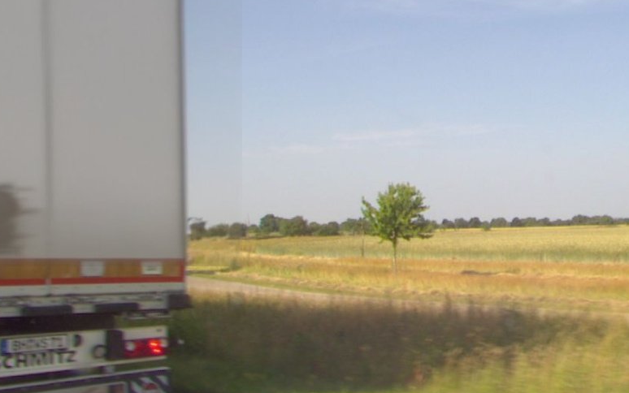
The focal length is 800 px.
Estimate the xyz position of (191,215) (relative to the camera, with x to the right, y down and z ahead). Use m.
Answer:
(-1.06, 0.17, 7.59)

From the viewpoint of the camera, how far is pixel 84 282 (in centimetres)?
685

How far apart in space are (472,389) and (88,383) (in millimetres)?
4469

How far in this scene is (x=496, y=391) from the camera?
848 centimetres

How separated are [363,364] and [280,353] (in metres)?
1.15

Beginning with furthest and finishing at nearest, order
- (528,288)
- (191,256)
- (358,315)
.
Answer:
1. (528,288)
2. (358,315)
3. (191,256)

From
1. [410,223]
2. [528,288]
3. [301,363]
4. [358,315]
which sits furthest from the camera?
[410,223]

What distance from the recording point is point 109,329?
7359mm

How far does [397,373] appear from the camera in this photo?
9513mm

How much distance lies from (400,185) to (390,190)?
1.39 metres

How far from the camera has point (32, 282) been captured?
6.57 meters

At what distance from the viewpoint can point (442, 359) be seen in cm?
1029

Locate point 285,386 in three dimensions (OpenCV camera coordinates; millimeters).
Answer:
(-299, 2062, 9145)

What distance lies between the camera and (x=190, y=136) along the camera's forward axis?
25.1 feet

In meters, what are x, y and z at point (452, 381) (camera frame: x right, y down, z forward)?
(1.62, 2.09, 9.20)

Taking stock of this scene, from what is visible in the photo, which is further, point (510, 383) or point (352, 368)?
point (352, 368)

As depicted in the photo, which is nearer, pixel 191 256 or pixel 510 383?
pixel 191 256

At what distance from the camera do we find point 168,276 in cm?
738

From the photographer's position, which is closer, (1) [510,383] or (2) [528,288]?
(1) [510,383]

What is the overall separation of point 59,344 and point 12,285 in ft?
2.29

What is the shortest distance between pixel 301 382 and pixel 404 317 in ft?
15.1

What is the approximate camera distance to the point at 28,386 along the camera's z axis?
7946 millimetres

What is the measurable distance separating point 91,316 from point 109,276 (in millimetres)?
716
